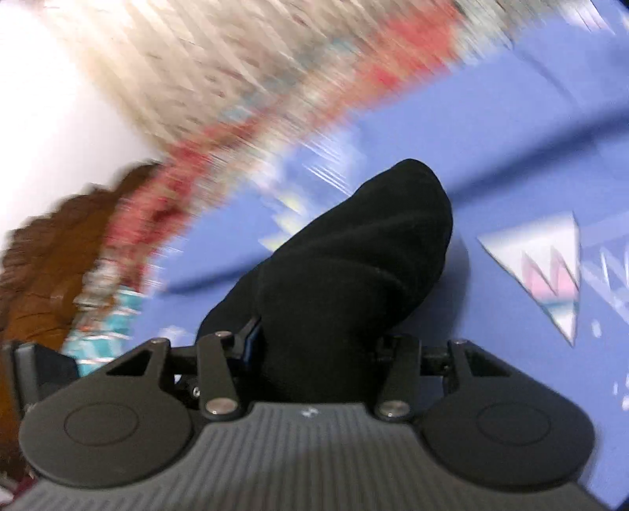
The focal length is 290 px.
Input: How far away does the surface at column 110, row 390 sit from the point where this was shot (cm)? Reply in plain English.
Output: Measured from the camera, the surface at column 110, row 390 is 5.4 centimetres away.
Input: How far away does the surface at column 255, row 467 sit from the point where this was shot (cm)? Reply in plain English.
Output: Measured from the camera, the surface at column 255, row 467 is 4.4 centimetres away.
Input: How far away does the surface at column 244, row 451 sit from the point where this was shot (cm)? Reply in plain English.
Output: Measured from the camera, the surface at column 244, row 451 is 4.6 centimetres away.
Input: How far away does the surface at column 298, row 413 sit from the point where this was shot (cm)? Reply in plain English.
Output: Measured from the camera, the surface at column 298, row 413 is 5.6 centimetres away.
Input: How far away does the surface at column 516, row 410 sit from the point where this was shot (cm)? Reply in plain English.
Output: Measured from the camera, the surface at column 516, row 410 is 4.7 centimetres away.
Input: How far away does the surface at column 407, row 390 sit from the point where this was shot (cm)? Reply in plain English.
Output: Measured from the camera, the surface at column 407, row 390 is 6.5 centimetres away.
